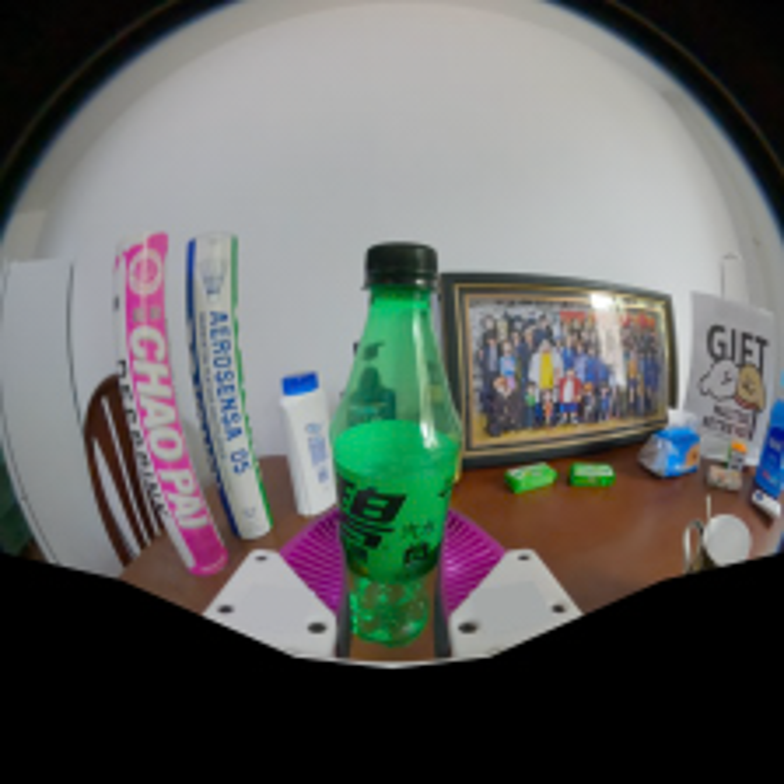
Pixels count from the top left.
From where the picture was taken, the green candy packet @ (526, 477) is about 17.6 inches away.
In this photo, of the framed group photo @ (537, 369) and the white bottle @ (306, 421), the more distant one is the framed group photo.
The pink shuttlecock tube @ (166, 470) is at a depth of 9.5 inches.
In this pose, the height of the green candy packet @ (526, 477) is 1.0 inches.
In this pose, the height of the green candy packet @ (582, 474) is 1.0 inches.
